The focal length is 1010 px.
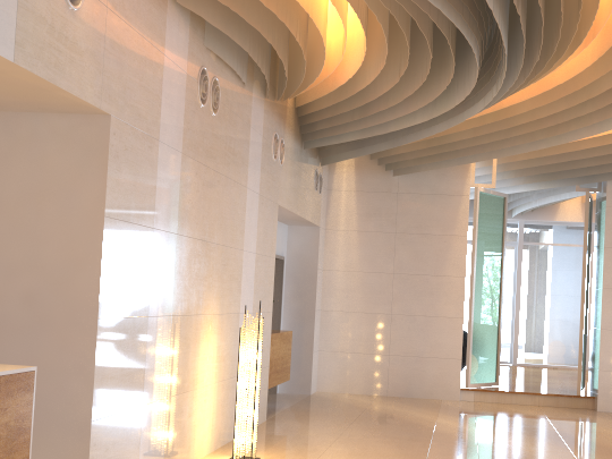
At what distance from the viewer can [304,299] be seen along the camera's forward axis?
613 inches

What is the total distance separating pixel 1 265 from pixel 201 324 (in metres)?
2.63

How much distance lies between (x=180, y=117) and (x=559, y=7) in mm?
3288

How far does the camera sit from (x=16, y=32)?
515cm

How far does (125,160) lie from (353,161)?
31.6ft

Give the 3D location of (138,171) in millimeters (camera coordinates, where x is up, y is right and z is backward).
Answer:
(401, -1163, -7074)

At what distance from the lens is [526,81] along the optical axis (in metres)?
10.1

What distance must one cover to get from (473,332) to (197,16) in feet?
29.3

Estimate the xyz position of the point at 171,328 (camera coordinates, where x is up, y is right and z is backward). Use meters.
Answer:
(-0.78, -1.06, -8.00)

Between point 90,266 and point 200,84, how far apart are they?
2.58m

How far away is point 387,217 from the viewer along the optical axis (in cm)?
1606

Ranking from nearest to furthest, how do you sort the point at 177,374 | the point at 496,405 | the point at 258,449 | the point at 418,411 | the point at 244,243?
the point at 177,374, the point at 258,449, the point at 244,243, the point at 418,411, the point at 496,405

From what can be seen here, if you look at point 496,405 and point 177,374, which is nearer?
point 177,374

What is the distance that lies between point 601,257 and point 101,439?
1076cm

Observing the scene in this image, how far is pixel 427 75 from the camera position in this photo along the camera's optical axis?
10.5 m

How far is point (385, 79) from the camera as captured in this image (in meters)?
10.9

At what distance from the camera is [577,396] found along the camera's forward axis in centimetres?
1538

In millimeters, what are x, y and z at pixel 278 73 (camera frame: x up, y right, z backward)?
(1824, -321, -11817)

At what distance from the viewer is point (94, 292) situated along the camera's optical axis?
6.43 meters

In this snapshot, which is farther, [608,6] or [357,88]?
[357,88]

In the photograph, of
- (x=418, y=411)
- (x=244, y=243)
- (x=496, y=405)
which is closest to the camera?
(x=244, y=243)

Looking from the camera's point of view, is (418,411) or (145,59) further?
(418,411)

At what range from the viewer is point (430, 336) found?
622 inches
